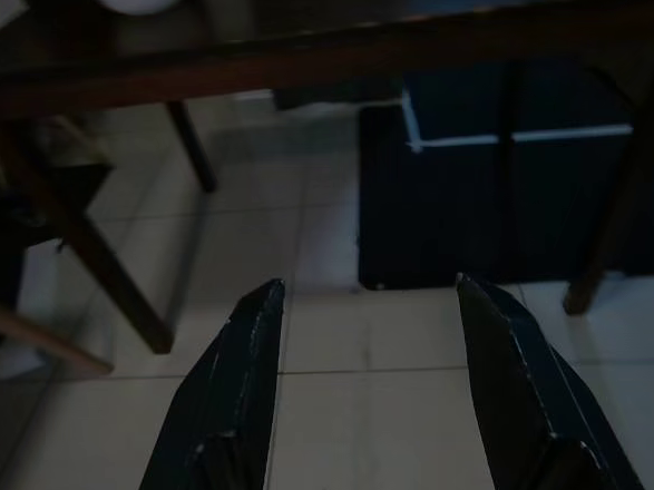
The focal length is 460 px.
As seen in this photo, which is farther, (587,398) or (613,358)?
(613,358)

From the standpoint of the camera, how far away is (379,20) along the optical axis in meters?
0.514

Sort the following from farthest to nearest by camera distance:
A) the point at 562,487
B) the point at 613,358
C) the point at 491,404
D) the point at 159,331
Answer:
the point at 159,331
the point at 613,358
the point at 491,404
the point at 562,487

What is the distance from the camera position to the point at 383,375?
897mm

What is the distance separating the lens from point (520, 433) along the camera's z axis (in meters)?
0.075

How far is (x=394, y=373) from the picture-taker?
0.896m

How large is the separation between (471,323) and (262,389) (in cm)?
4.8

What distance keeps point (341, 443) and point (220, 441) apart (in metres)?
0.831

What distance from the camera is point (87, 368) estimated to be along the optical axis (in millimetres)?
984

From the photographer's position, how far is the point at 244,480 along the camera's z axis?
0.073m

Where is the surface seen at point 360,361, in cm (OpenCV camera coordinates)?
(6.8, 23.4, 92.7)

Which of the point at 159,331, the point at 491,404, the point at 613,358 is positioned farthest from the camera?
the point at 159,331

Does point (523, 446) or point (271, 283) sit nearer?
point (523, 446)

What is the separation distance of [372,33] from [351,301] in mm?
634

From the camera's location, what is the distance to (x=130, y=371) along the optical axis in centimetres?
101.2

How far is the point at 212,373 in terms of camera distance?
7.8 cm

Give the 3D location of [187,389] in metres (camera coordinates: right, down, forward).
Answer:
(-0.023, 0.024, 0.076)

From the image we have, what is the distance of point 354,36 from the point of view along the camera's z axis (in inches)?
20.55

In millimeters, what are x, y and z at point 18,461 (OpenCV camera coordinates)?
(-601, 422, 910)

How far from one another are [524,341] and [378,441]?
81.3cm

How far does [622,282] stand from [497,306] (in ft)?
3.520

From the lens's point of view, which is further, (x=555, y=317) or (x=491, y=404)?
(x=555, y=317)

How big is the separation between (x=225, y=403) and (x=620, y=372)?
98.6cm
